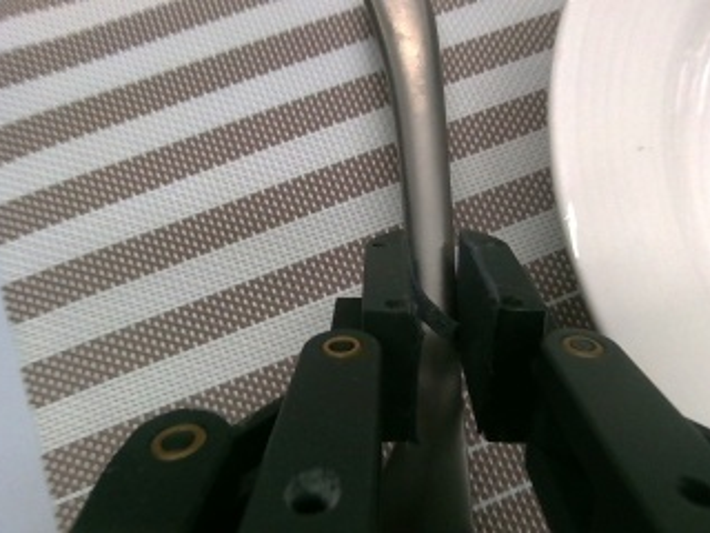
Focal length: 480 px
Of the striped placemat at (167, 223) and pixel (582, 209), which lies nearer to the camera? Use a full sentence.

Between the striped placemat at (167, 223) and pixel (582, 209), the one that comes first in depth is pixel (582, 209).

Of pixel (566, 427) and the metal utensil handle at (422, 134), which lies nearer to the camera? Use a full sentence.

Between pixel (566, 427) and the metal utensil handle at (422, 134), the one that comes first in depth is pixel (566, 427).

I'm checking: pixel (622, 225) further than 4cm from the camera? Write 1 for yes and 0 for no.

1

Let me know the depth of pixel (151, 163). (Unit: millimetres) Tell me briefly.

Looking through the camera, pixel (151, 163) is about 138mm away.

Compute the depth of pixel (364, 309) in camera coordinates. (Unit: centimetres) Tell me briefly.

Measured from the camera, pixel (364, 309) is 7.7cm away.

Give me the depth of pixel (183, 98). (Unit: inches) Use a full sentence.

Seen from the camera, pixel (183, 98) lies at a depth of 5.6in.

